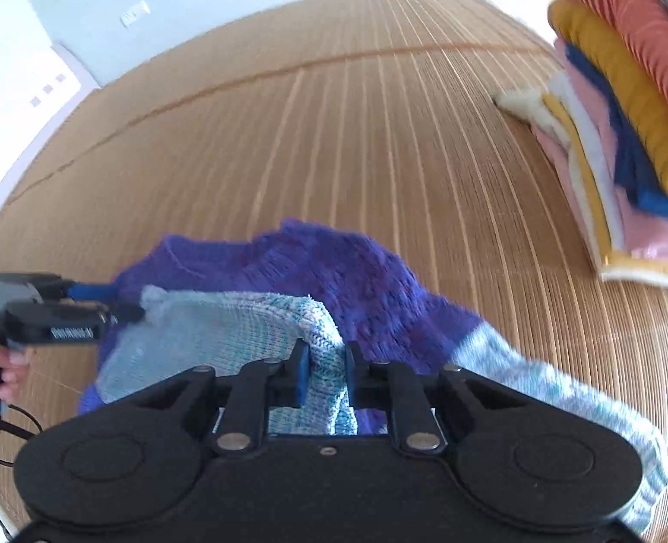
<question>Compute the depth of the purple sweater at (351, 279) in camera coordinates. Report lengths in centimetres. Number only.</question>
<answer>22.8</answer>
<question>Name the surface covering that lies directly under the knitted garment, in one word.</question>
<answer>Mat</answer>
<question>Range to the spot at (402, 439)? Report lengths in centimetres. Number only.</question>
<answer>5.8</answer>
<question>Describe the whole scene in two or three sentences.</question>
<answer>A purple and light blue knitted sweater is spread on a brown striped mat, with a black gripper in the foreground and another gripper reaching in from the left. A stack of folded fabrics in pink, mustard, blue and white sits at the upper right. Part of a pale wall with an outlet is visible at the top left.</answer>
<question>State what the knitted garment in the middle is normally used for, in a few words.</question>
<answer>Keeping the upper body warm</answer>
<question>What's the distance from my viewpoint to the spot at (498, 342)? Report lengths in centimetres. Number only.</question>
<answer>18.2</answer>
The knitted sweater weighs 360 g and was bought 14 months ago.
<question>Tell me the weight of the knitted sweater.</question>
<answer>The knitted sweater weighs 360 g.</answer>
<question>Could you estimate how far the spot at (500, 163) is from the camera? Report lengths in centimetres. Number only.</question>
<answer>26.7</answer>
